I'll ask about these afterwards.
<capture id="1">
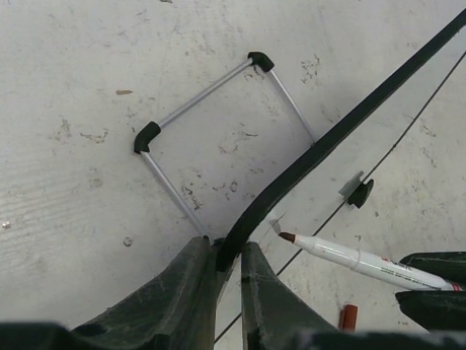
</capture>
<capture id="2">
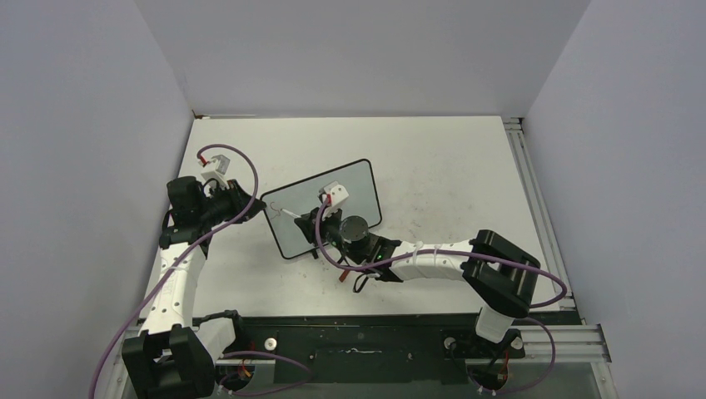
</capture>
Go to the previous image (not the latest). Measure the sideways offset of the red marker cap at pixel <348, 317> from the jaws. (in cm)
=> right 10.3 cm
